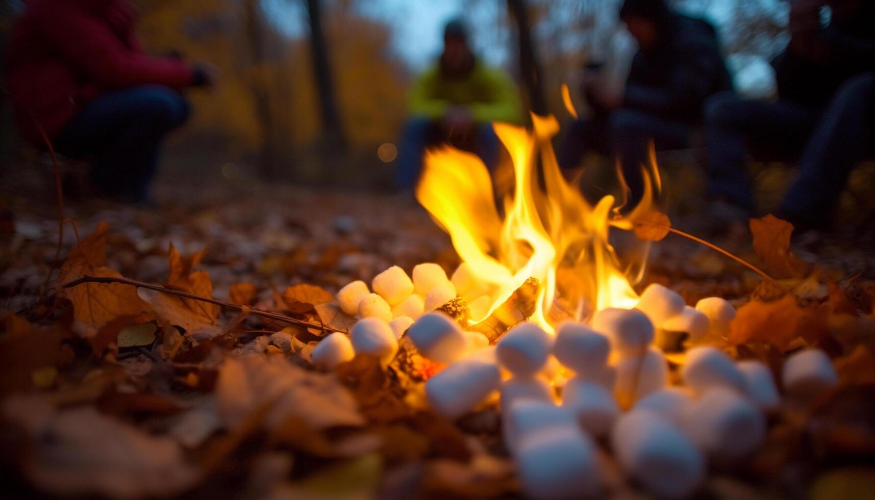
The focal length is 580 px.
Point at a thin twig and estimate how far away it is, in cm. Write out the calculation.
Location: (205, 299)
Endpoints: (63, 285), (344, 333)
Size in pixels = sqrt((344 - 63)^2 + (333 - 285)^2) = 285 px
Physical size ≈ 15.3 cm
Distance = focal length * physical size / size in pixels = 580 * 15.3 / 285 = 31.1 cm
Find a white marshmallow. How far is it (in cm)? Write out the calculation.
Location: (725, 423)
Endpoints: (688, 410), (765, 436)
Size in pixels = sqrt((765 - 688)^2 + (436 - 410)^2) = 81 px
Physical size ≈ 2.9 cm
Distance = focal length * physical size / size in pixels = 580 * 2.9 / 81 = 20.8 cm
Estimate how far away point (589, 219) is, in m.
0.345
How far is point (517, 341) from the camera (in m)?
0.242
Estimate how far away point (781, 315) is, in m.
0.261
